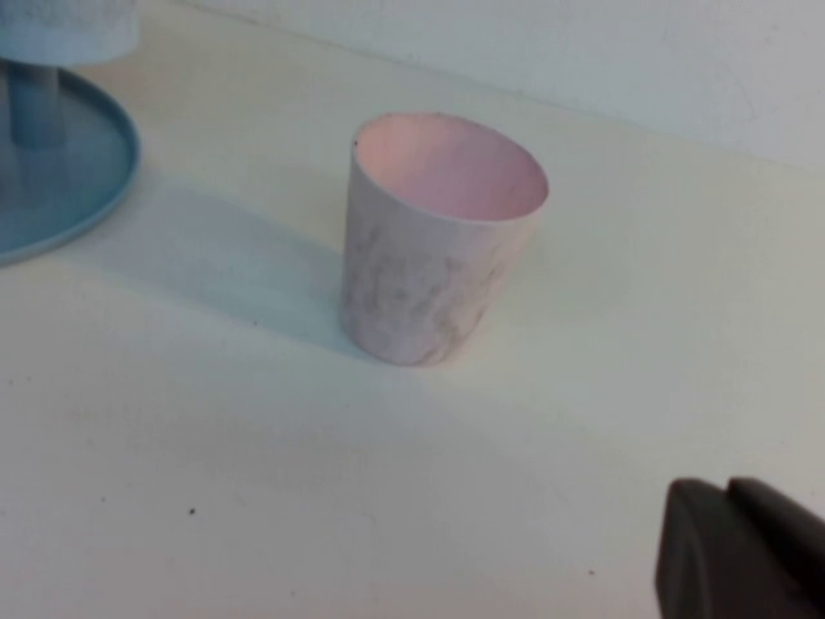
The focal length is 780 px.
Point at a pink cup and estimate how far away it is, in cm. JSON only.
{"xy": [447, 196], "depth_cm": 34.5}
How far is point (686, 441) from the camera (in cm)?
35.1
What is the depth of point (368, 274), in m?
0.31
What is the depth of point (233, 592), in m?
0.24
